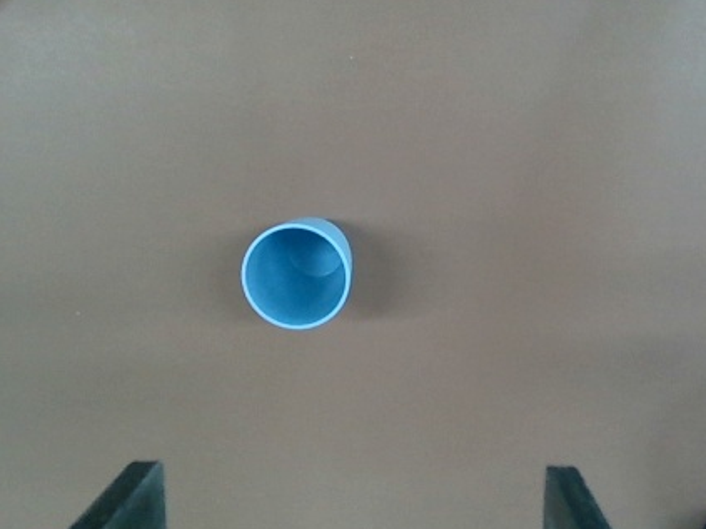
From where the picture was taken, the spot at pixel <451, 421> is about 59.5 centimetres away.
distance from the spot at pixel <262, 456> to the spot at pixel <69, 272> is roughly 24.3 centimetres
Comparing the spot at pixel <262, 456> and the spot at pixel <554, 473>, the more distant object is the spot at pixel <262, 456>.
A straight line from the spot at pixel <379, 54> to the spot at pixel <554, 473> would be 44.7 centimetres long.
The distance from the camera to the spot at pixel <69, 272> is 59.7 centimetres.
